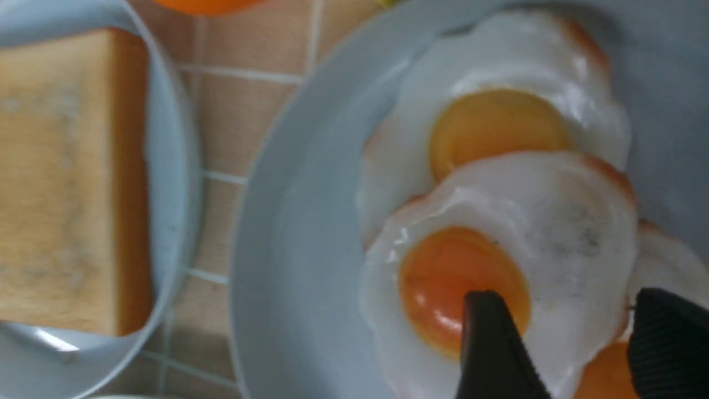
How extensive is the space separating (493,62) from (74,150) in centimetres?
15.7

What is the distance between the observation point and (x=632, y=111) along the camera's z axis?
0.137m

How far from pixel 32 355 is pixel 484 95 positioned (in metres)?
0.229

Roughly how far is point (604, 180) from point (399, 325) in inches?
2.78

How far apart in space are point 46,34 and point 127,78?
0.193 ft

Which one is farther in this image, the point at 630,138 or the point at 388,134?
the point at 388,134

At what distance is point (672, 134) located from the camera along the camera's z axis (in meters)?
0.134

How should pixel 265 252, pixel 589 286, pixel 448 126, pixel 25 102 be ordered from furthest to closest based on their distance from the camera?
pixel 25 102
pixel 265 252
pixel 448 126
pixel 589 286

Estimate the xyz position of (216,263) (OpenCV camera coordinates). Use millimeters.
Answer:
(-58, 21, 195)

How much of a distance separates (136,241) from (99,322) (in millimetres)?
33

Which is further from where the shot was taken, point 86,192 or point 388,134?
point 86,192

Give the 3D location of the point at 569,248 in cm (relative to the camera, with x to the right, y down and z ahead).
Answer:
(5.1, 1.0, 12.7)

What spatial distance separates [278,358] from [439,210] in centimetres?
7.9

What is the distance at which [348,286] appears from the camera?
0.172 m

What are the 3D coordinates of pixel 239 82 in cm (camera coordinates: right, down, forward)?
(-4.7, -4.7, 18.7)

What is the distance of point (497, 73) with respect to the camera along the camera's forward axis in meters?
0.143

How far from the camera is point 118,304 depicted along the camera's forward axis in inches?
7.49

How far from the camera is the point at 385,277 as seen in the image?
0.155 m

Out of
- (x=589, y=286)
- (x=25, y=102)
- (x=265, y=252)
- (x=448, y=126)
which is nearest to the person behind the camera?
(x=589, y=286)

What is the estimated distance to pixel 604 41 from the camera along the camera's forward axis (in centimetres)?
13.6

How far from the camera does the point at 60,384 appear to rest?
0.708 ft

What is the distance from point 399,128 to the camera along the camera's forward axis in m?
0.156
